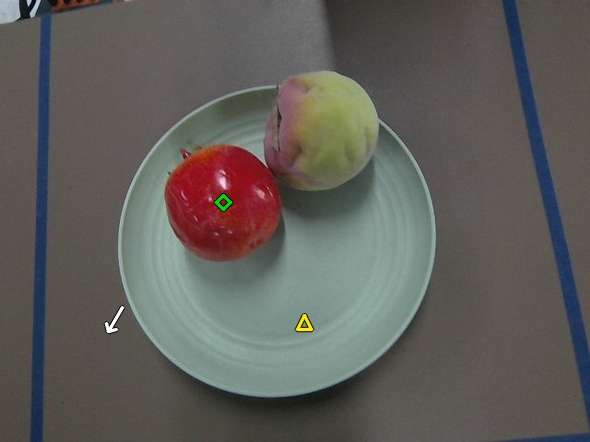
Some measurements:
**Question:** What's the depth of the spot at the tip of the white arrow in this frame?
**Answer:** about 0.332 metres

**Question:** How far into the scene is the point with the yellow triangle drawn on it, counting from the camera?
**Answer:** about 0.314 metres

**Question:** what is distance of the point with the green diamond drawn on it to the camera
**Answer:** about 0.270 metres

